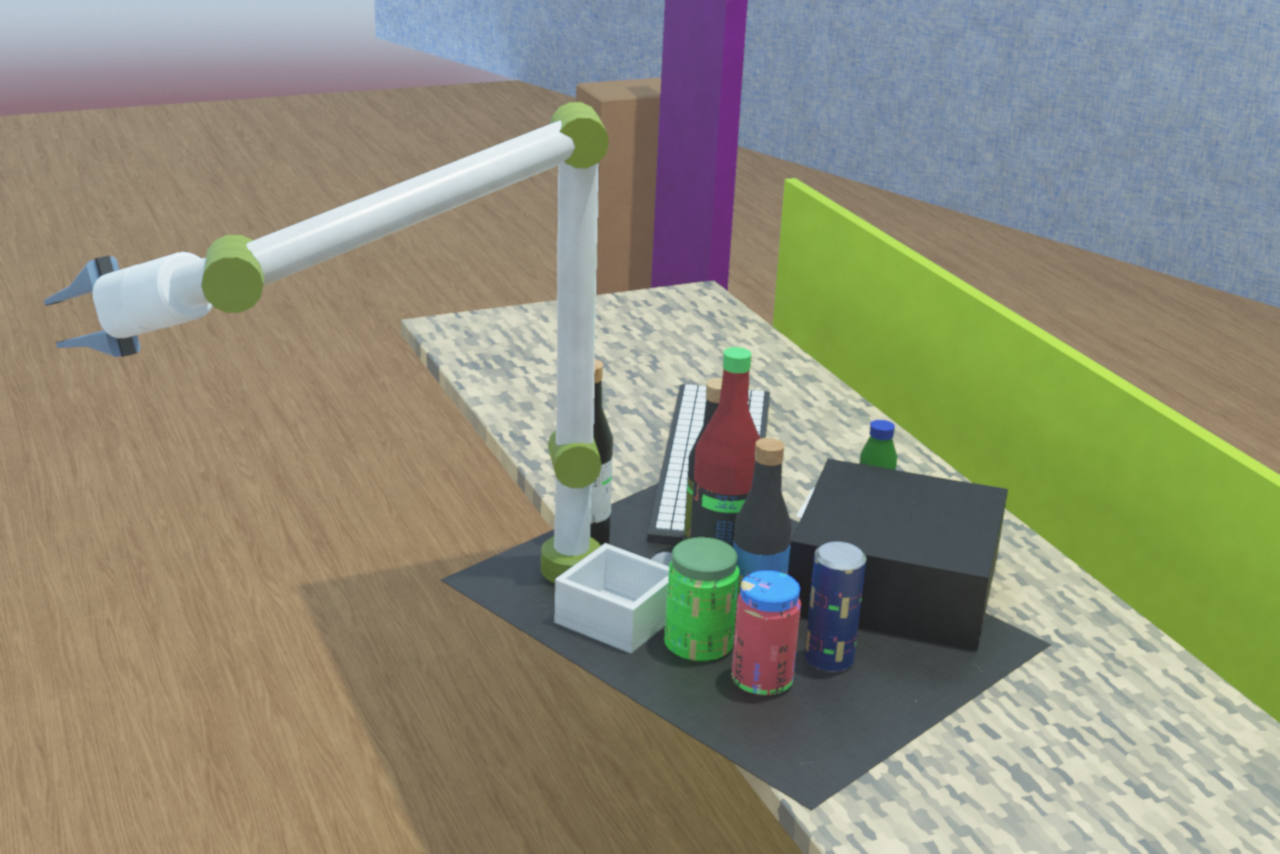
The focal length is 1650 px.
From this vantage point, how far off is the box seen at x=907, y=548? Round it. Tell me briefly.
Looks like 6 feet.
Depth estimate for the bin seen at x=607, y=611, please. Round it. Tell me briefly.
Maybe 6 feet.
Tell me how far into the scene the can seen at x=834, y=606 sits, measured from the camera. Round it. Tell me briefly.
Somewhere near 6 feet.
